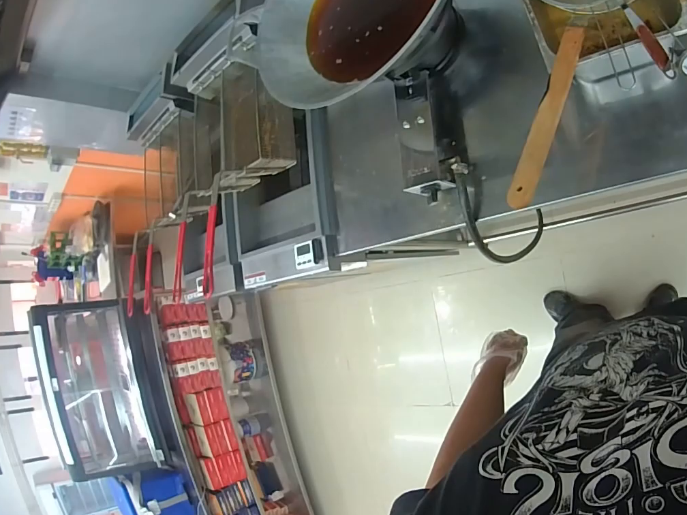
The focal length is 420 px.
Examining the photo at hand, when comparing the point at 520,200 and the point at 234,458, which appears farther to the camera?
the point at 234,458

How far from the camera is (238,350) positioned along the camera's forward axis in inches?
98.10

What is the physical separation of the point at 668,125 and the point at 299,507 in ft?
9.138

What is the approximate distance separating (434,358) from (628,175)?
1333mm

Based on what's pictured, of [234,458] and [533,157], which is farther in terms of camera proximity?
[234,458]

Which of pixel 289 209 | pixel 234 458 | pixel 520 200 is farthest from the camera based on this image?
pixel 234 458

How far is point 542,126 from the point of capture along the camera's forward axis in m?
0.513

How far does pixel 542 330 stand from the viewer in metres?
1.479

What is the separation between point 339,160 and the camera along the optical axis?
3.485ft

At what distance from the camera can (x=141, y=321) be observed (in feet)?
6.359

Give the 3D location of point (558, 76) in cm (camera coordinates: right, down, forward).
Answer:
(30.4, -27.0, 51.1)

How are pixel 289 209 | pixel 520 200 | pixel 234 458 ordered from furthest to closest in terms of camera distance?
pixel 234 458
pixel 289 209
pixel 520 200

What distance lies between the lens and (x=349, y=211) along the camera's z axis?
3.501 feet

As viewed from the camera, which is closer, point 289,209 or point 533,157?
point 533,157

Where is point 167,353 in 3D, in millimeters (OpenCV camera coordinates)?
(-965, 504, 2057)

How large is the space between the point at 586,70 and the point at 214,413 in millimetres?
2228

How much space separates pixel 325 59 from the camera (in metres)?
0.816

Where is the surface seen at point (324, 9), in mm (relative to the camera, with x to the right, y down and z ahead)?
(-74, -549, 825)

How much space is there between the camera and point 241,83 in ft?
4.076

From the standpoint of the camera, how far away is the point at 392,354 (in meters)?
2.144

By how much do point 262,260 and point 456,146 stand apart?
2.428 ft

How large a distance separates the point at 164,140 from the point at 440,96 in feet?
3.659

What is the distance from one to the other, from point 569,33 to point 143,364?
7.171 feet
